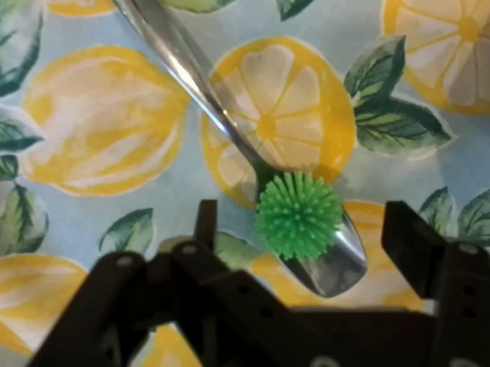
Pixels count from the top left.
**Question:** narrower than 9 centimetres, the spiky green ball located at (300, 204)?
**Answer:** Yes.

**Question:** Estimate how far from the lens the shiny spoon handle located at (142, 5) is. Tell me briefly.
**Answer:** Looks like 17.0 centimetres.

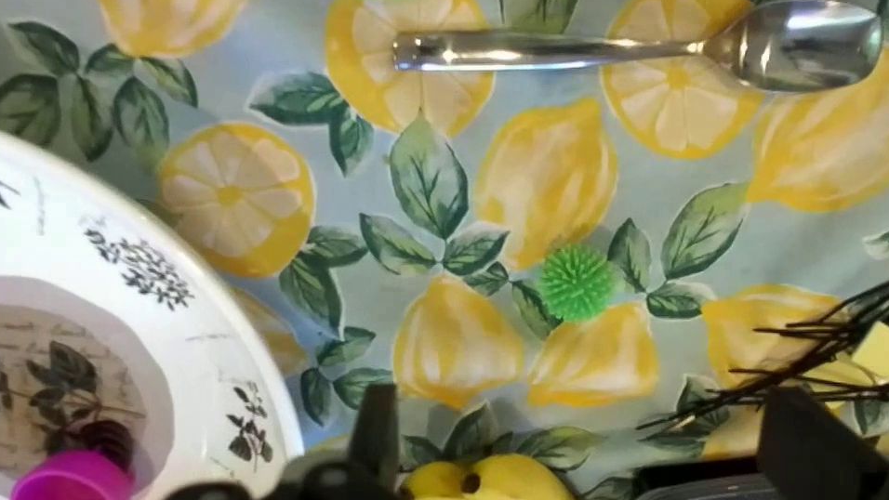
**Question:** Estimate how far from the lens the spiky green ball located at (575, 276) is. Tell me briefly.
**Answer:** Looks like 35.2 centimetres.

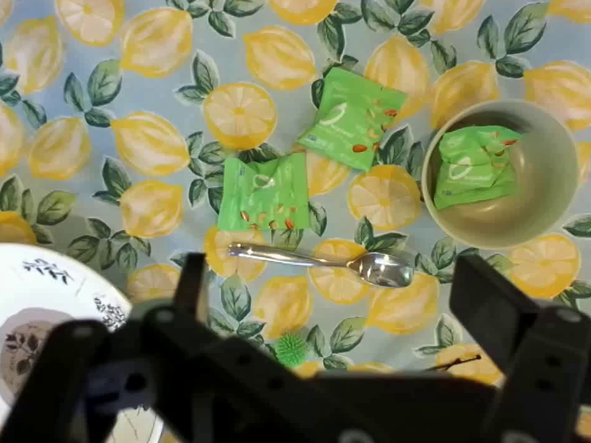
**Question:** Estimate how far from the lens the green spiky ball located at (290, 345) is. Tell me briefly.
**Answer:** Looks like 55.2 centimetres.

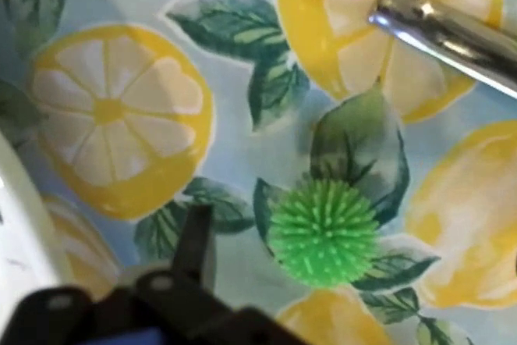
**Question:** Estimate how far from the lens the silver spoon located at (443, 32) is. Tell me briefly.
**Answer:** Looks like 18.9 centimetres.

